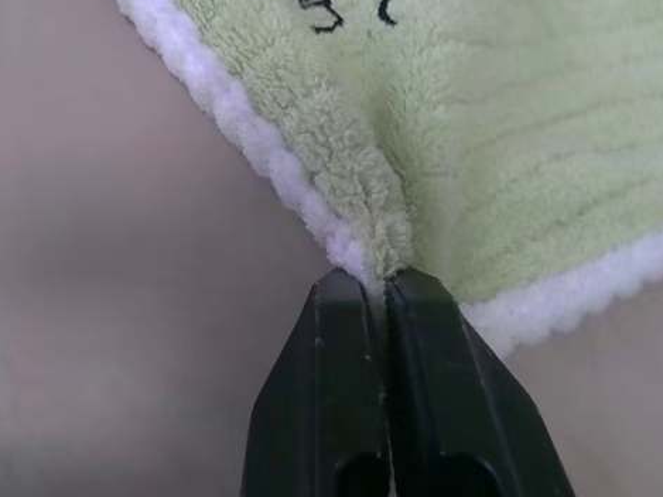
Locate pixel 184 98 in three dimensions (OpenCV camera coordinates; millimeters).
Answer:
(-30, -30, 110)

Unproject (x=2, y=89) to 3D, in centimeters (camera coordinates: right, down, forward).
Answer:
(-6.1, -3.0, 10.0)

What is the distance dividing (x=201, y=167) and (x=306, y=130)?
1.00 inches

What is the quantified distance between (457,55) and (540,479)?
8.2 centimetres

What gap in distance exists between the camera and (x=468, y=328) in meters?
0.07

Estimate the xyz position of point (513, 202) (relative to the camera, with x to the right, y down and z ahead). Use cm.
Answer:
(3.5, -0.9, 10.7)

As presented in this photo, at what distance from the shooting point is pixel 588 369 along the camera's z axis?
109 mm

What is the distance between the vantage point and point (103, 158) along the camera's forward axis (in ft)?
0.33

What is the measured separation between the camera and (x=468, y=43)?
115 mm

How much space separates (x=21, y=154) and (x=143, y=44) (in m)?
0.03

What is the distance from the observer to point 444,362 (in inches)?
2.71

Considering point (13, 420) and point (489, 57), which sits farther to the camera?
point (489, 57)

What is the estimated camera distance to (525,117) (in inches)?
4.59

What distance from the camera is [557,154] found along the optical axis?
115 millimetres

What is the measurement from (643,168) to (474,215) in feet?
0.15

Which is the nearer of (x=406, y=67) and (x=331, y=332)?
(x=331, y=332)

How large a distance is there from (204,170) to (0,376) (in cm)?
4.9

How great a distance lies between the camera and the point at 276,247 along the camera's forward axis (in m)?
0.10

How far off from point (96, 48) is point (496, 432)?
0.10 meters

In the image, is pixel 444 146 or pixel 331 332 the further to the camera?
pixel 444 146

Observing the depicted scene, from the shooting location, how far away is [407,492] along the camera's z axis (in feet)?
0.23
